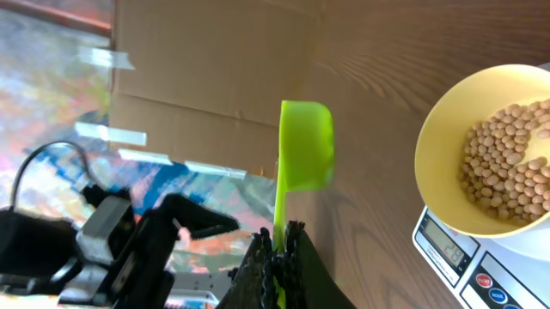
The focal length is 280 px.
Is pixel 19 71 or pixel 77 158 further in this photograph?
pixel 77 158

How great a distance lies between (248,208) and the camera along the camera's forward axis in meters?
1.174

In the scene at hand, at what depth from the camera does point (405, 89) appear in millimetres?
415

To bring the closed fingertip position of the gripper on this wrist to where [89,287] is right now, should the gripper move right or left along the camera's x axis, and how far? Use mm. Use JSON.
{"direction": "left", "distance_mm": 168}

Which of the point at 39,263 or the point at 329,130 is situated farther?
the point at 39,263

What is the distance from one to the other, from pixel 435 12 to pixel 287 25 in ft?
1.845

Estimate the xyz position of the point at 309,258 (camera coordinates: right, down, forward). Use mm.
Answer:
(10, 27, 71)

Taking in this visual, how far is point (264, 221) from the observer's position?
3.982 ft

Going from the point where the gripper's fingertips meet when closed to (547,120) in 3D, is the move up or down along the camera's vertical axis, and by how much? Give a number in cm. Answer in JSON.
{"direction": "up", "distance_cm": 5.7}

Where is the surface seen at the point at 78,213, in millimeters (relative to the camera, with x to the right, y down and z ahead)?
(-765, 239, 1091)

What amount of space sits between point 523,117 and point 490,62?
11.7cm

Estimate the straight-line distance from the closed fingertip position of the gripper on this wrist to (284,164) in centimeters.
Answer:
3.5

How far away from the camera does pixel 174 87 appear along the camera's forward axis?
921 mm

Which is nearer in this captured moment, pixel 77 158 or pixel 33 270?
pixel 33 270

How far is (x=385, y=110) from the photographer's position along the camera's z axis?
45.4cm

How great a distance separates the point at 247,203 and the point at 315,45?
0.665 metres

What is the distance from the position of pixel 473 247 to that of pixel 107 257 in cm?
32.7

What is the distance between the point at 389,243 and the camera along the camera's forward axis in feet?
1.259

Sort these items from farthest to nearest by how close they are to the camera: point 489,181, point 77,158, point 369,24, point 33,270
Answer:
point 77,158, point 369,24, point 33,270, point 489,181

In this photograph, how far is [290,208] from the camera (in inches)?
32.32

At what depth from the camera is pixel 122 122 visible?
37.56 inches

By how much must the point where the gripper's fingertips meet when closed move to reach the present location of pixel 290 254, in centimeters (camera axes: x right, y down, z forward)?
(0.5, -0.6, -1.6)

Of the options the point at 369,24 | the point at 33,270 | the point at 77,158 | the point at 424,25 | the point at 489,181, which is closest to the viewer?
the point at 489,181

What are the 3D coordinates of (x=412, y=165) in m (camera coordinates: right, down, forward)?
(0.187, 0.017, 0.372)

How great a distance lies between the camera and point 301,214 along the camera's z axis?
0.728 meters

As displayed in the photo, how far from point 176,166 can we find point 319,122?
3.323 feet

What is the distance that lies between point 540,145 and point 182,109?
3.020 ft
